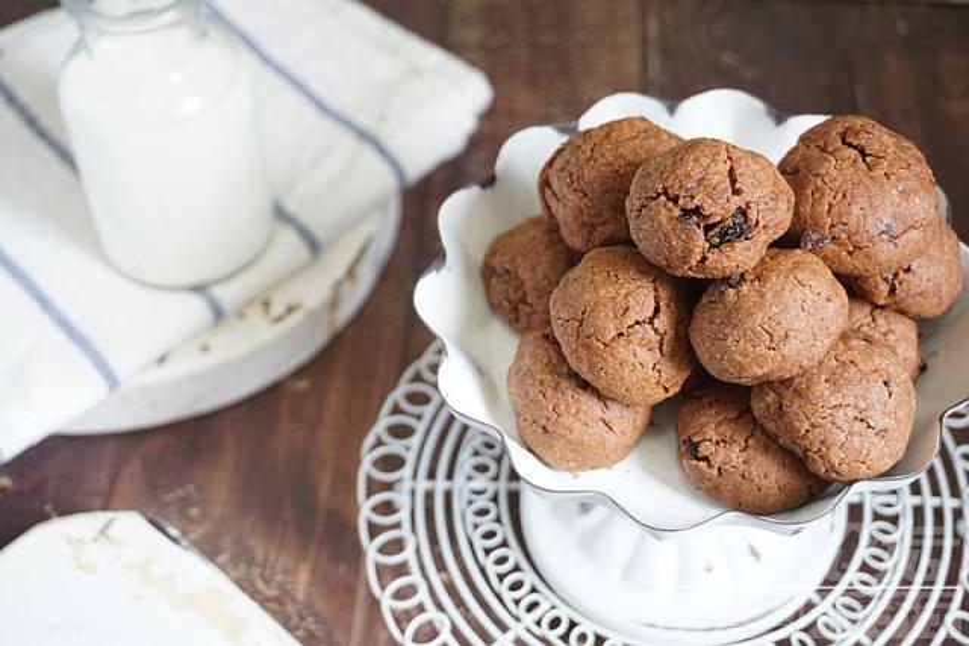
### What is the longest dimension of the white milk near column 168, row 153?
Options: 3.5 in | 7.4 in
3.5 in

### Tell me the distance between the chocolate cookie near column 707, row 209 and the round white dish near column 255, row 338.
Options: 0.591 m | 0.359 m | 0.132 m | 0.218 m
0.218 m

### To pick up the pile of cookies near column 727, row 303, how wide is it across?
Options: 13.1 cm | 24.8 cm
13.1 cm

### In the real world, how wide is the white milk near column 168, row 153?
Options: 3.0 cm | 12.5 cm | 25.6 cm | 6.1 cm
6.1 cm

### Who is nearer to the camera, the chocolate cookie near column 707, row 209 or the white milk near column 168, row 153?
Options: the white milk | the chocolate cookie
the chocolate cookie

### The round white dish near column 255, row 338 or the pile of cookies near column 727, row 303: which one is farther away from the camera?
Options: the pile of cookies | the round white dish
the round white dish

